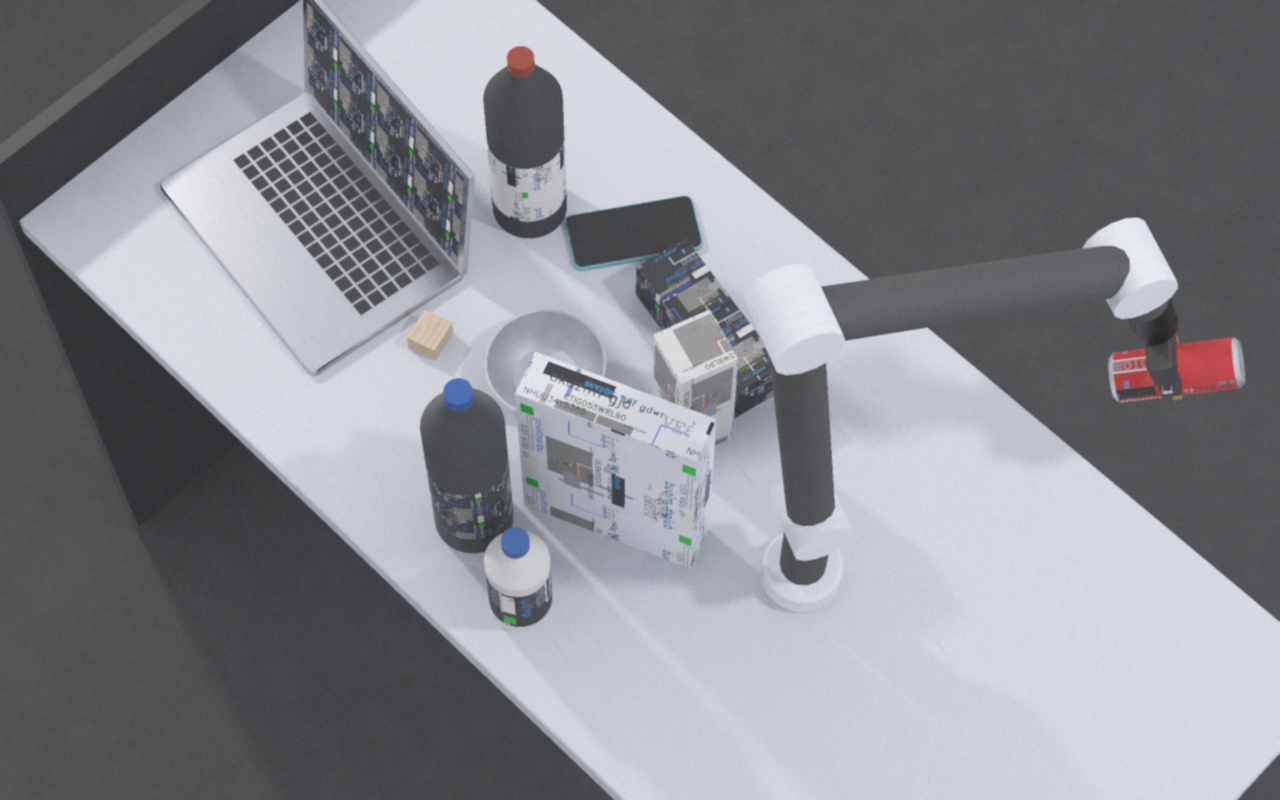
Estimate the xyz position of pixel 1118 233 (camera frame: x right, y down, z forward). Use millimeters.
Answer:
(458, -159, 2468)

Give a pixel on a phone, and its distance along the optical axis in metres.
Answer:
(631, 232), 3.012 metres

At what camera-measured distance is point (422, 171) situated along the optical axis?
2.914m

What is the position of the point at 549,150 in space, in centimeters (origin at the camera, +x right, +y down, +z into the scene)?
(-10.0, -27.7, 286.2)

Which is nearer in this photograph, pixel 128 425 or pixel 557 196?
pixel 557 196

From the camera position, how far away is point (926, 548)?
284.5 centimetres

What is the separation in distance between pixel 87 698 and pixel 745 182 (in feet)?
4.291

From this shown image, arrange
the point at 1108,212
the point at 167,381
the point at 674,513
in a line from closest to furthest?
the point at 674,513 → the point at 167,381 → the point at 1108,212

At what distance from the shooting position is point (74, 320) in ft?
10.730

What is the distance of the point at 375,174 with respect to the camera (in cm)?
304.1

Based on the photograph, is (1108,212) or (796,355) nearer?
(796,355)

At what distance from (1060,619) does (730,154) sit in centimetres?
147.2

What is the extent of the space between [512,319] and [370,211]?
0.767 feet

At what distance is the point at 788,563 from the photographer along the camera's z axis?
275.3 centimetres

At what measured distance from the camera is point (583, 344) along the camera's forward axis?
293.2 cm

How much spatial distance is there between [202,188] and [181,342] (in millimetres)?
199

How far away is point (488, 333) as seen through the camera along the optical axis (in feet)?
9.714

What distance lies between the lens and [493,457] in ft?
8.690
